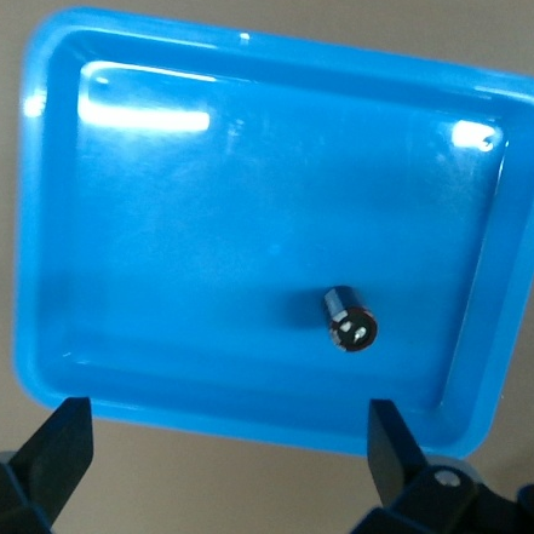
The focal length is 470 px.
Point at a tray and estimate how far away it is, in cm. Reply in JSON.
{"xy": [50, 196], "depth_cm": 30.2}
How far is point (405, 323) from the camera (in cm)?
33.9
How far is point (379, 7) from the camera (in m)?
0.294
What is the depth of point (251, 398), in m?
0.343
